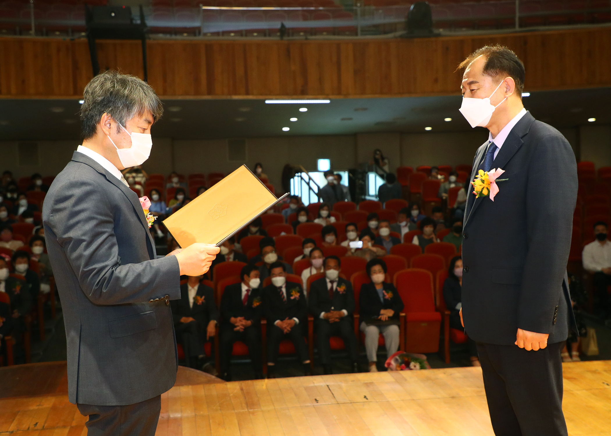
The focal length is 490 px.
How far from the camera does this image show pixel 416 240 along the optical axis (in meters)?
6.95

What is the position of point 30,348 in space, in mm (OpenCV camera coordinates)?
(-2592, 1235, 4664)

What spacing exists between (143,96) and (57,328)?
5160 mm

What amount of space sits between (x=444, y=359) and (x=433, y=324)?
42 cm

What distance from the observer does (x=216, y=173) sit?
12359 millimetres

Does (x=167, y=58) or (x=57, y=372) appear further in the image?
(x=167, y=58)

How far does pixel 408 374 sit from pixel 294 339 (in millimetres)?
1564

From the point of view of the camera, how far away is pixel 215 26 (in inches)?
296

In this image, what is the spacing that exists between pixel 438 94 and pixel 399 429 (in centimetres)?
630

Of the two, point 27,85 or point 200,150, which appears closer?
point 27,85

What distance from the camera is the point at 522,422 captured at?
156cm

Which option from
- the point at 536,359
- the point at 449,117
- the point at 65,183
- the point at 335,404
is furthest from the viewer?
the point at 449,117

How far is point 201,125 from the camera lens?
35.9 ft

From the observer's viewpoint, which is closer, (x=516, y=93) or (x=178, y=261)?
(x=178, y=261)

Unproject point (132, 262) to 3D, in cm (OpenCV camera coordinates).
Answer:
(-48, 12, 136)

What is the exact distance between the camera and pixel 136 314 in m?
1.36

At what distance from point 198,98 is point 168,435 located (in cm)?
594

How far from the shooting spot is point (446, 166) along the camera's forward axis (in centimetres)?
1261

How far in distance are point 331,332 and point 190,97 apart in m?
4.56

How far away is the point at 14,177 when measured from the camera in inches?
511

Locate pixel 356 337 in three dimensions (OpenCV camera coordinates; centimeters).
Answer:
(48, 112, 464)

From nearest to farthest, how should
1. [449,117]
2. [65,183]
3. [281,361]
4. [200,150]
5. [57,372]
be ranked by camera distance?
[65,183] → [57,372] → [281,361] → [449,117] → [200,150]

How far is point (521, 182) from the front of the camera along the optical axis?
5.09 ft
